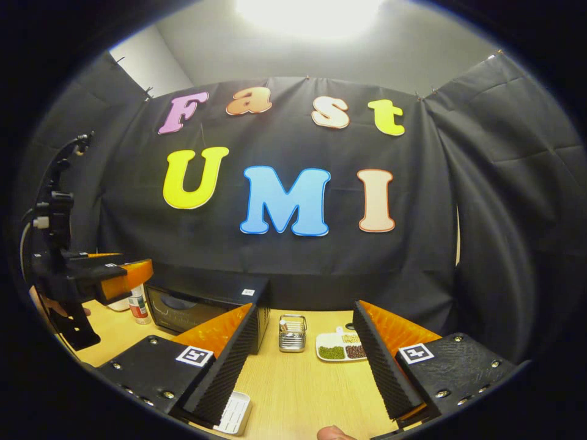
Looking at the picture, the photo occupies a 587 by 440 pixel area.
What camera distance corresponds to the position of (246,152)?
77.0 centimetres

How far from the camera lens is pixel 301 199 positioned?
74.4cm

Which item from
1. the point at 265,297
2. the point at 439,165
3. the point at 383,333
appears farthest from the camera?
the point at 439,165

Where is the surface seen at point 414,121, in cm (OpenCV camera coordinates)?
(63.3, -60.4, 77.0)

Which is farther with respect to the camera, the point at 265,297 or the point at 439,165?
the point at 439,165

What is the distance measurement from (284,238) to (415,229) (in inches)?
21.37

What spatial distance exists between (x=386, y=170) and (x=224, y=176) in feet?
2.23

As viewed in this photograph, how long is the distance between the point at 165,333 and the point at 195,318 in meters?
0.17

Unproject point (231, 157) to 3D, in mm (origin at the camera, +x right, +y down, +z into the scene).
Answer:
(-266, -302, 770)

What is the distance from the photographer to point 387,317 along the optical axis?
106 millimetres

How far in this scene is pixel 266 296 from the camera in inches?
22.12

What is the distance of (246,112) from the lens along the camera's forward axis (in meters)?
0.80

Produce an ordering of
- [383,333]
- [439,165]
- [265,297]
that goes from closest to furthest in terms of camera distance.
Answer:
[383,333] → [265,297] → [439,165]

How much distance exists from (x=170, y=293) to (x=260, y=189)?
530 mm

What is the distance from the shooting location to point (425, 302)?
25.20 inches

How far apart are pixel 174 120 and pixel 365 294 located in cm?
136.4

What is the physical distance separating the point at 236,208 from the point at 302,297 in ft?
1.55

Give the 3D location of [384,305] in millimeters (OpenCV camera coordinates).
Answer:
(376, 406, 680)

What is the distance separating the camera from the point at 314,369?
0.34 metres

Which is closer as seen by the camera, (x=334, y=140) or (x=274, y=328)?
(x=274, y=328)

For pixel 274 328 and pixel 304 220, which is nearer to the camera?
pixel 274 328

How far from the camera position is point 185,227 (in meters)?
0.75

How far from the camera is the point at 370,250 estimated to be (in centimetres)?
71.4
